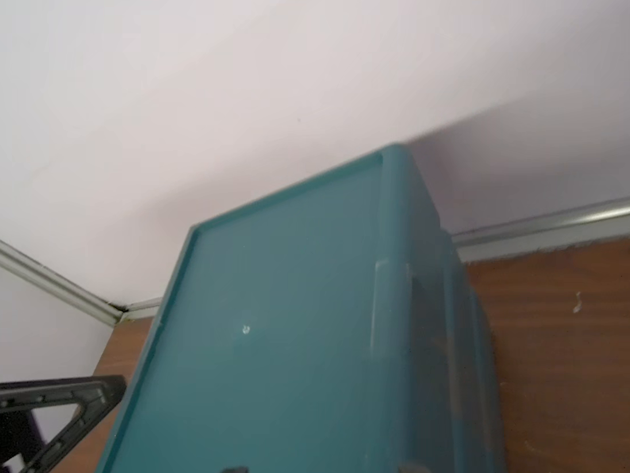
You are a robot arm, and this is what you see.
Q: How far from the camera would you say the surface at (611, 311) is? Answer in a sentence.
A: The camera is 335 mm from the surface at (611, 311).
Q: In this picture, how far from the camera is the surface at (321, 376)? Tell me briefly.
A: Close to 172 mm.
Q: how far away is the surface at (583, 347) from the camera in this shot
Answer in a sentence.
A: It's about 330 mm away.
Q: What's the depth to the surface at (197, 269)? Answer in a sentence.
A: Its depth is about 289 mm.
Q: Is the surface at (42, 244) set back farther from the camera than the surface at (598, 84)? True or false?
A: true
